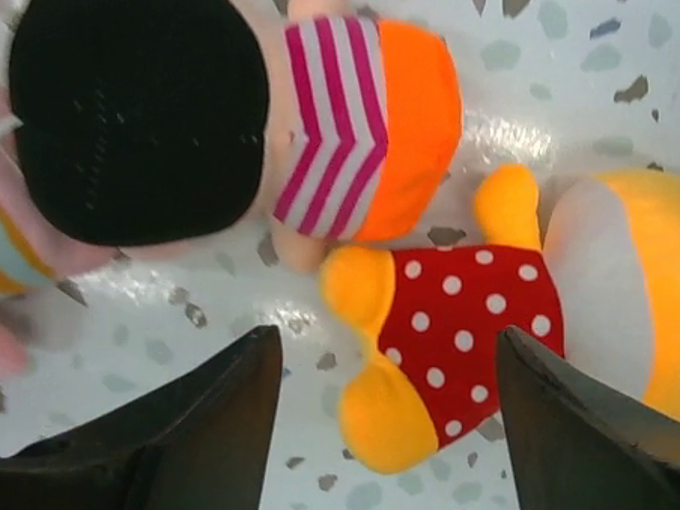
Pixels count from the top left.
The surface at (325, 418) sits 310 millimeters from the camera.
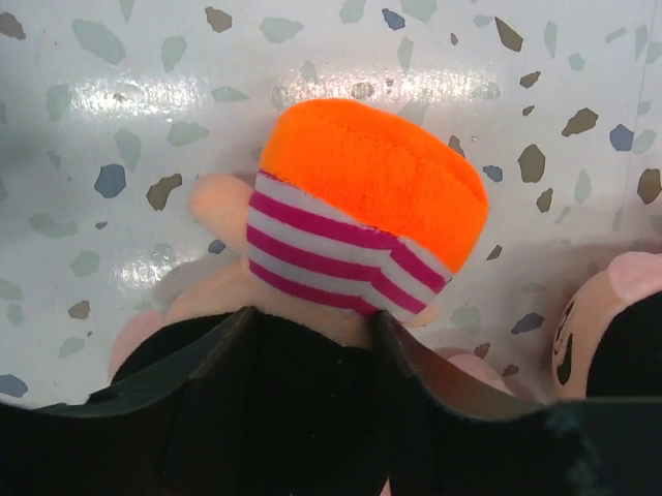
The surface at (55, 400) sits 198 millimeters from the camera.
